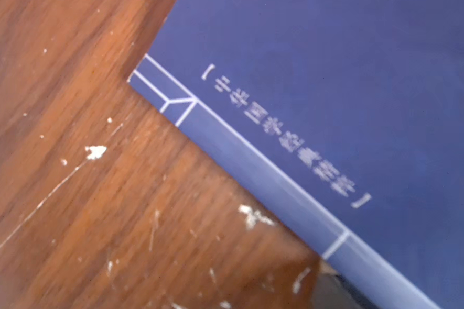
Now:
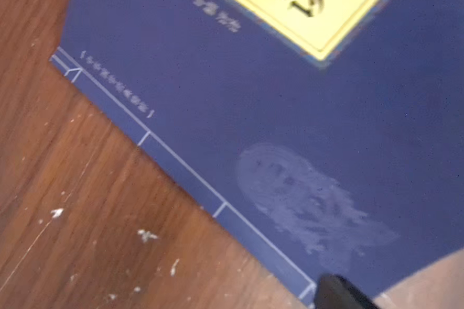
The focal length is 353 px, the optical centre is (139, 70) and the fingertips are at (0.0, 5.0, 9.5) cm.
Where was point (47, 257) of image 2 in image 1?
[70, 224]
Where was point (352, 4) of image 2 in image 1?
out of view
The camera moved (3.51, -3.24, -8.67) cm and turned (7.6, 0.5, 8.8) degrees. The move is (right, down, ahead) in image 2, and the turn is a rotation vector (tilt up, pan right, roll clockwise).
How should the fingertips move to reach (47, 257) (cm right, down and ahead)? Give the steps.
In image 1: (70, 224)
Lens distortion: small
With the camera's turn undone = (70, 224) rotated by (-7.6, -0.5, -8.8) degrees = (92, 294)
Disparity in x = 92 - 47 = 45 px
Pixels from centre = 92 - 139 = -47 px
Depth = (focal length × move right - pixels from centre × move ahead) / disparity = (353 × 3.51 - (-47) × (-8.67)) / 45 = (1239.03 - 407.49) / 45 = 831.54 / 45 = 18.5 cm
Right of the camera ≈ -4.8 cm
Down from the camera ≈ 9.1 cm
From the fingertips = (right, down, depth) - fingertips = (-4.8, 9.1, 18.5) - (0.0, 5.0, 9.5) = (-4.8, 4.1, 9.0) cm
Would the fingertips close on that exact spot? no
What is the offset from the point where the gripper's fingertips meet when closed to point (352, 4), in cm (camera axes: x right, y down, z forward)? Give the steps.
In image 1: out of view, so can't triangulate
Estimated depth ≈ 11.2 cm
Right of the camera = (x - centre x) × depth / focal length = (352 - 139) × 11.2 / 353 = 6.8 cm
Down from the camera = (y - centre y) × depth / focal length = (4 - 70) × 11.2 / 353 = -2.1 cm
From the fingertips = (right, down, depth) - fingertips = (6.8, -2.1, 11.2) - (0.0, 5.0, 9.5) = (6.8, -7.1, 1.7) cm
Would the fingertips close on that exact spot? no
